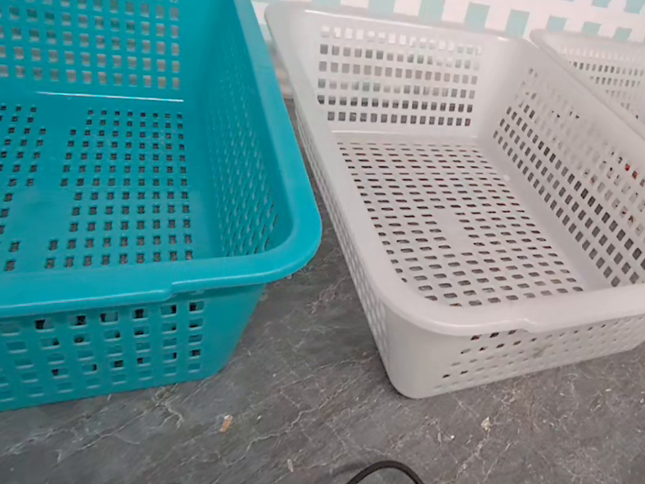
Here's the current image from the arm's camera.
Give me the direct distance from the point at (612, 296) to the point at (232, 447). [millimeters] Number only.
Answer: 201
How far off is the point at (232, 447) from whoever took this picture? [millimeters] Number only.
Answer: 298
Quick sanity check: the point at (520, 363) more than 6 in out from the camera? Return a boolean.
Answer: True
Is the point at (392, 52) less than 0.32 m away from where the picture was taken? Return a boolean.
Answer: False
